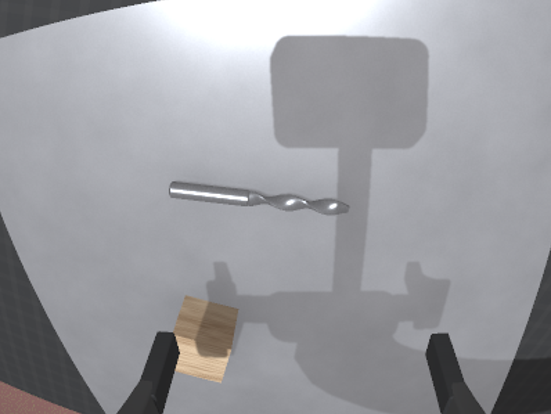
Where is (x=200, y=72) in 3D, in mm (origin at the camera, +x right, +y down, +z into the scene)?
(-34, -60, 180)

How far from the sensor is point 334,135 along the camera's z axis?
7.50 inches

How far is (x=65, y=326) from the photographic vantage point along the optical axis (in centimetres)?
27.0

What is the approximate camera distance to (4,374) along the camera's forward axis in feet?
1.047

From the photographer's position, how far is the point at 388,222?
0.695 feet

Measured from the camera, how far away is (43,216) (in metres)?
0.225

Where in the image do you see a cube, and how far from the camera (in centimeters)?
[204,338], 22.0 centimeters

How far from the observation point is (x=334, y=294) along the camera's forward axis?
237 mm

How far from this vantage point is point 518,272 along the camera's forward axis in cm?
22.5

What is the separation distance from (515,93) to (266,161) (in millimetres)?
126

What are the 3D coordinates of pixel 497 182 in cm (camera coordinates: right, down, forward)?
(11.5, -1.2, 19.7)

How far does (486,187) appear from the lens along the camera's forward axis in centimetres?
19.9
